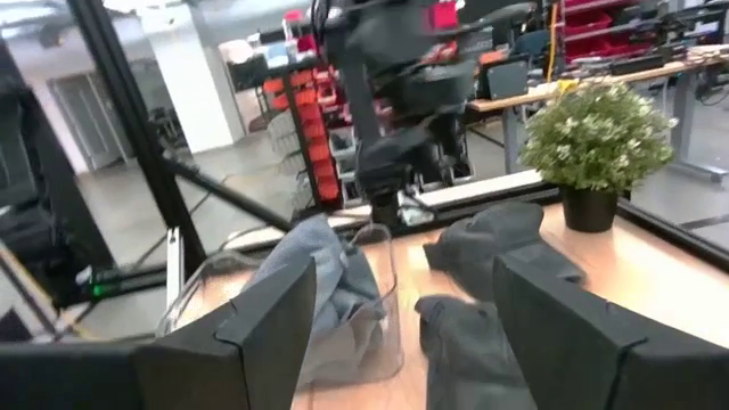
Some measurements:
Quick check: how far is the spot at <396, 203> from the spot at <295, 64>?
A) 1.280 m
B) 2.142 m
B
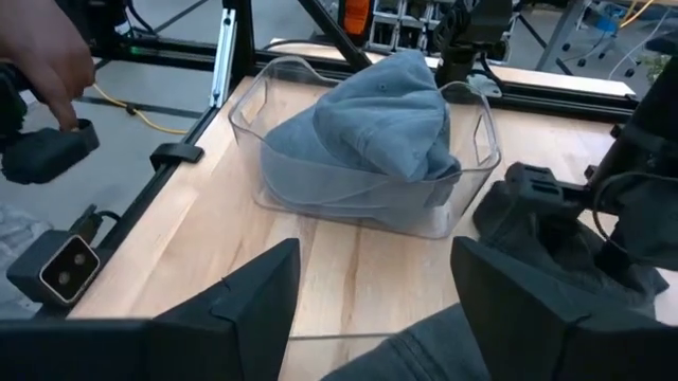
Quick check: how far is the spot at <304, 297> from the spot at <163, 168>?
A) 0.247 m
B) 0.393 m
A
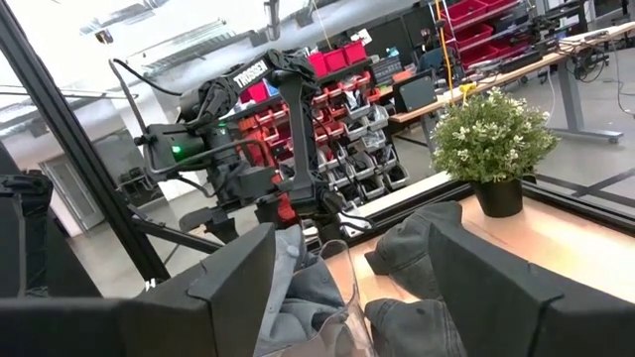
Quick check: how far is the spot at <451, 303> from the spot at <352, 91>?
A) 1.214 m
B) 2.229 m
B
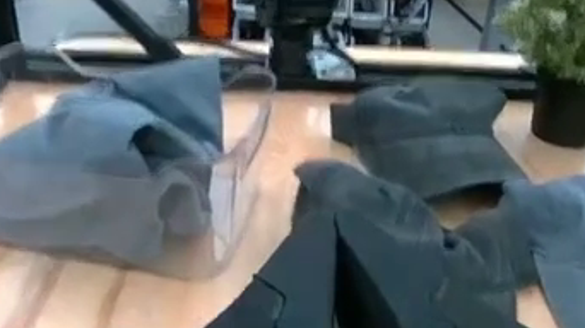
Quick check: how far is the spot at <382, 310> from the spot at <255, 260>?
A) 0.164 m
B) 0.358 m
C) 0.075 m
B
